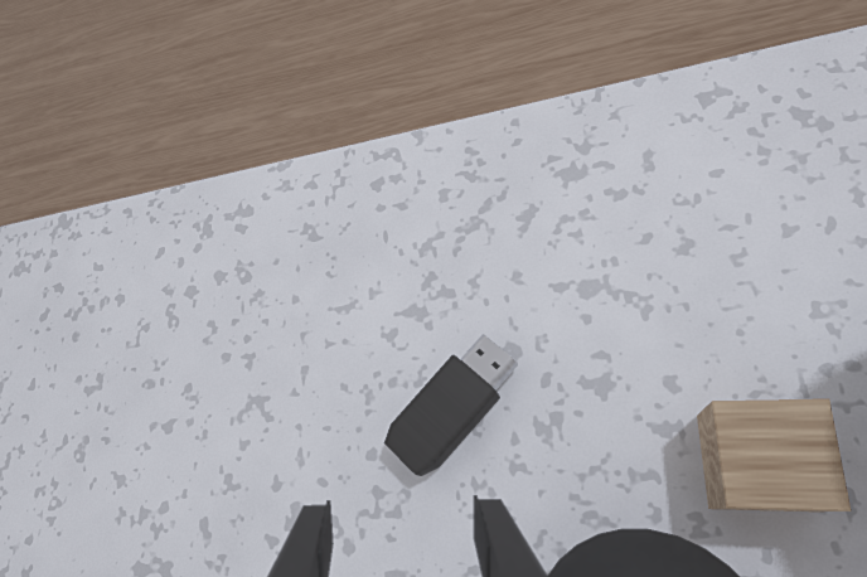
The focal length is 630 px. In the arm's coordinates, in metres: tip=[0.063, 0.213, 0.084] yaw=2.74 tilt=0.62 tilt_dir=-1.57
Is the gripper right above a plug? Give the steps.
Plug: at (449, 406)
Going straight down, the gripper lands at: (476, 518)
Offset right in the image ≈ -0.004 m
Offset up in the image ≈ 0.034 m
Image right, in the arm's axes = (cos(yaw), sin(yaw)) = (cos(2.74), sin(2.74)) = (-0.920, 0.391)
Image up, in the arm's axes = (-sin(yaw), cos(yaw)) = (-0.391, -0.920)
Move = offset right × image right + offset up × image up = -0.004 × (-0.920, 0.391) + 0.034 × (-0.391, -0.920) = (-0.010, -0.033) m
Goal = tip + move = (0.063, 0.213) + (-0.010, -0.033) = (0.053, 0.180) m
Distance to move = √((-0.010)² + (-0.033)²) = 0.034 m
Lined up (within 0.02 m)? 0.034 ≥ 0.02, so no
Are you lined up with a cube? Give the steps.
Cube: at (771, 456)
Going straight down, the gripper lands at: (476, 518)
Offset right in the image ≈ 0.081 m
Offset up in the image ≈ 0.012 m
Image right, in the arm's axes = (cos(yaw), sin(yaw)) = (cos(2.74), sin(2.74)) = (-0.920, 0.391)
Image up, in the arm's axes = (-sin(yaw), cos(yaw)) = (-0.391, -0.920)
Move = offset right × image right + offset up × image up = 0.081 × (-0.920, 0.391) + 0.012 × (-0.391, -0.920) = (-0.079, 0.021) m
Goal = tip + move = (0.063, 0.213) + (-0.079, 0.021) = (-0.016, 0.234) m
Distance to move = √((-0.079)² + 0.021²) = 0.082 m
Lined up (within 0.02 m)? 0.082 ≥ 0.02, so no
